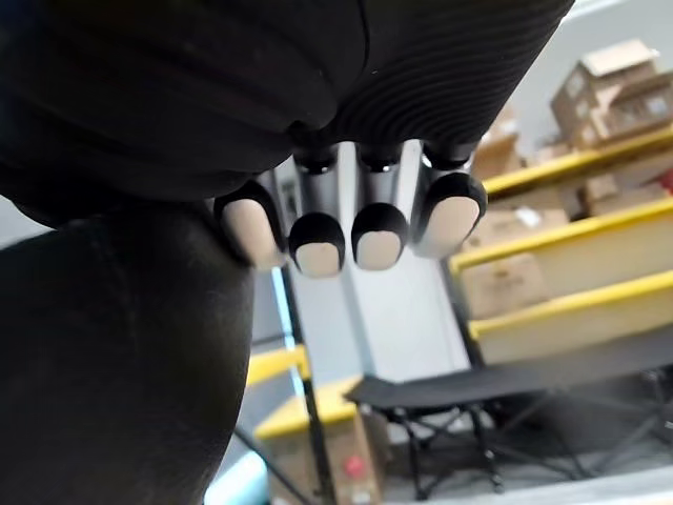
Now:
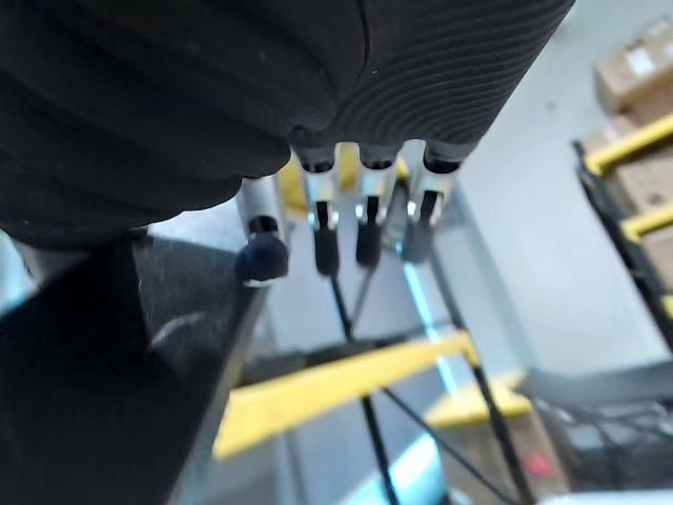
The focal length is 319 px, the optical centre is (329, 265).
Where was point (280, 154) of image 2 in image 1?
on the gripper
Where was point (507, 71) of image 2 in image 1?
on the gripper
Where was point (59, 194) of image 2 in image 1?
on the gripper
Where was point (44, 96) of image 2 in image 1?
on the gripper
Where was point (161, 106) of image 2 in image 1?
on the gripper
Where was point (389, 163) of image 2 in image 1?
on the gripper
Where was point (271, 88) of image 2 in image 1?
on the gripper
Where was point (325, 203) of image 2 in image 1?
moved
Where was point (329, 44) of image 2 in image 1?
on the gripper
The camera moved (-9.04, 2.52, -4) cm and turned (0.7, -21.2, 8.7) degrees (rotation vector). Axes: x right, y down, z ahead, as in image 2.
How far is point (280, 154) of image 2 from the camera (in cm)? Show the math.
Same point in image 1: it moves with the camera, so can't triangulate
Estimated depth ≈ 7.2 cm
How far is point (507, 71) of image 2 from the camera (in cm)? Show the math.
Same point in image 1: it moves with the camera, so can't triangulate
Estimated depth ≈ 6.7 cm
